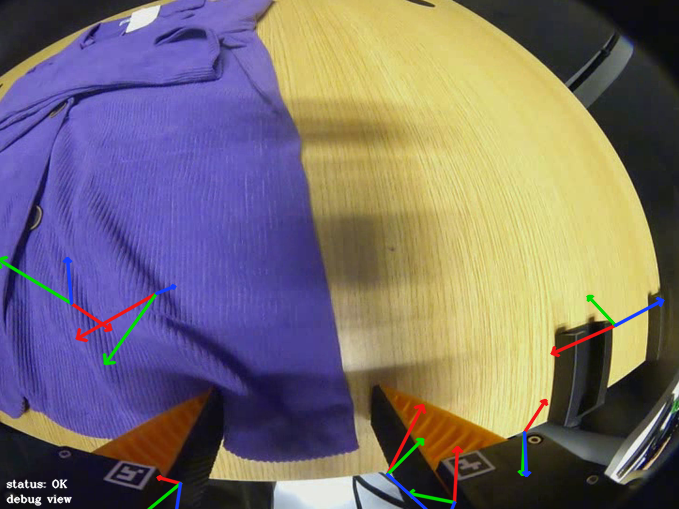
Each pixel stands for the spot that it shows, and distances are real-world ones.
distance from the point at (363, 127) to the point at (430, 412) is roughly 18.5 centimeters
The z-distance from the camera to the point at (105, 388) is 10.9 centimeters.
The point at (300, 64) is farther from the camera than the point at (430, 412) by 8.7 centimeters.
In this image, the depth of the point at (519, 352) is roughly 15.3 centimeters.
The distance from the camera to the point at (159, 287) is 12.9 centimeters.
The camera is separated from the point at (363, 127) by 18.2 centimeters.
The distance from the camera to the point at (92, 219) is 12.9 centimeters.
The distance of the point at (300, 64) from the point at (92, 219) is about 20.2 centimeters.
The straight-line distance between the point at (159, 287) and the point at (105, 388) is 7.5 centimeters.
